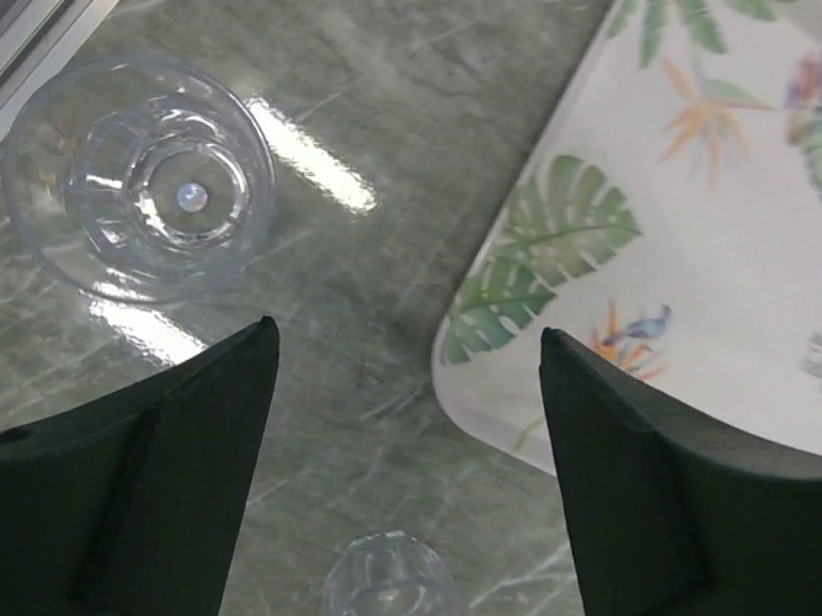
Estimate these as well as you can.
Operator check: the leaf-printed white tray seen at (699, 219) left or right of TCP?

Going by the photo, right.

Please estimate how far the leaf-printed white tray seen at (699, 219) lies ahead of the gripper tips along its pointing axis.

The leaf-printed white tray seen at (699, 219): 15.1 centimetres.

